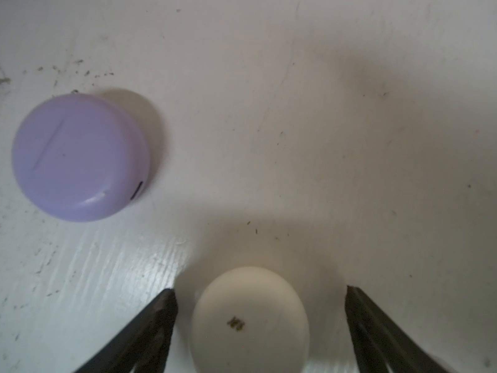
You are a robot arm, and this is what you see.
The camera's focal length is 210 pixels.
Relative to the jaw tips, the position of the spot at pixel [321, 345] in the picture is lower.
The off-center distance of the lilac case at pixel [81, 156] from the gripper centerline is 6.9 centimeters left.
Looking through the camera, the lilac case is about 8.0 centimeters away.
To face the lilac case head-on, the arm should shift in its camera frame up.
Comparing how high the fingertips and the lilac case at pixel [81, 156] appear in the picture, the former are lower.
